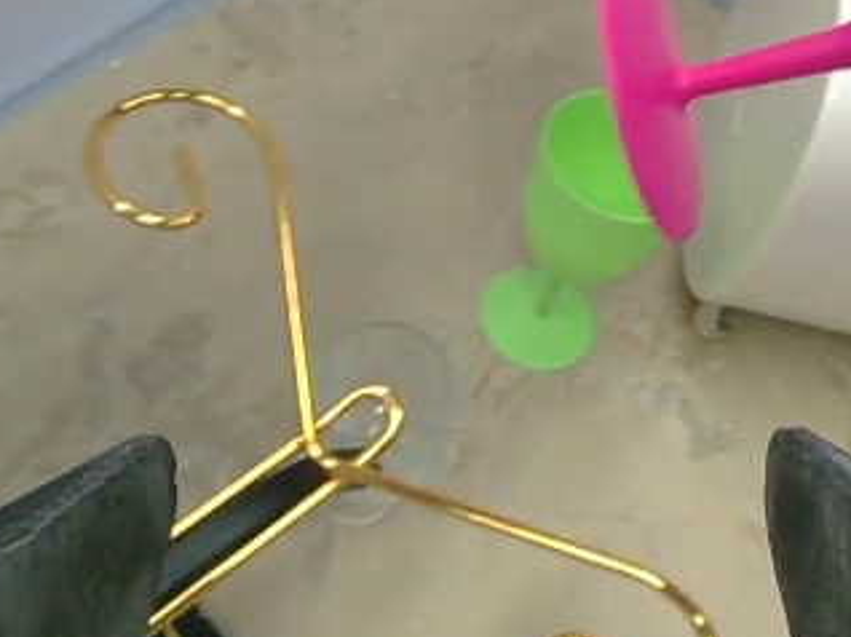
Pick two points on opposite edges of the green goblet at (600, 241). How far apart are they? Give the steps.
Actual size ≈ 6.7 cm
Endpoints: (525, 215), (647, 258)
Apparent size = √((647 - 525)² + (258 - 215)²) = 129 px
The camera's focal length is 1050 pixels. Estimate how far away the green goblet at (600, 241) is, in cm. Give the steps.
Depth = focal length · actual size / apparent size = 1050 · 6.7 / 129 = 54.5 cm
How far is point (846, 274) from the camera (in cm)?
56.4
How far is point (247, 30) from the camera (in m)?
0.73
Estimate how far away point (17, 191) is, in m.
0.62
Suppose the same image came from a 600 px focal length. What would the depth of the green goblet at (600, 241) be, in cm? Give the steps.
Depth = focal length · actual size / apparent size = 600 · 6.7 / 129 = 31.2 cm
